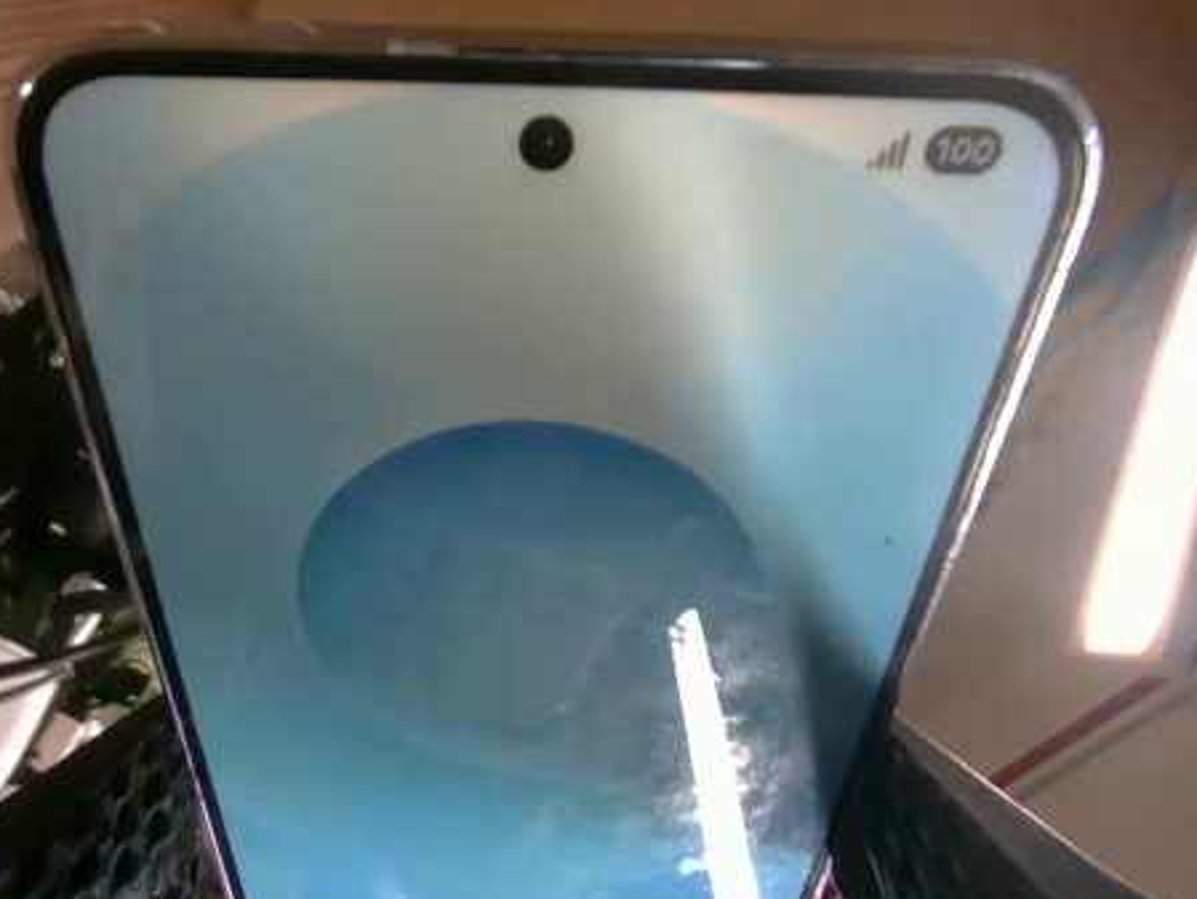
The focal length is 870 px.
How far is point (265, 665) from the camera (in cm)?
7.9
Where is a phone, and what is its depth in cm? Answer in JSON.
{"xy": [550, 324], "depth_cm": 6.1}
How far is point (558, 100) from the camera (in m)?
0.054
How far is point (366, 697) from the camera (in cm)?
8.1
